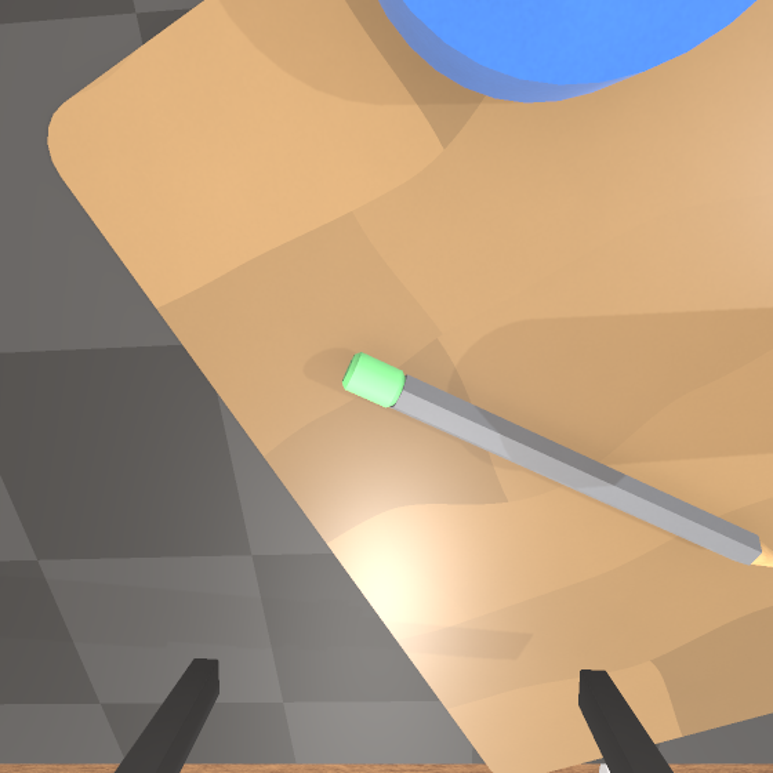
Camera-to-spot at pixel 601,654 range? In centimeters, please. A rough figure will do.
About 13 cm
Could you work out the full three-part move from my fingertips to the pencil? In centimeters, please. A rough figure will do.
Right 3 cm / up 6 cm / back 1 cm
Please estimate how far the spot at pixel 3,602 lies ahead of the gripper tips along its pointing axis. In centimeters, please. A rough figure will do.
About 1 cm
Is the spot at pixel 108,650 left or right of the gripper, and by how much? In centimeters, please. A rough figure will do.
Left 8 cm
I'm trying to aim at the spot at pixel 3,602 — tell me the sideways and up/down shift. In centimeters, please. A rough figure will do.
Left 11 cm / up 1 cm
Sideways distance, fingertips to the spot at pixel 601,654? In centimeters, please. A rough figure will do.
Right 5 cm
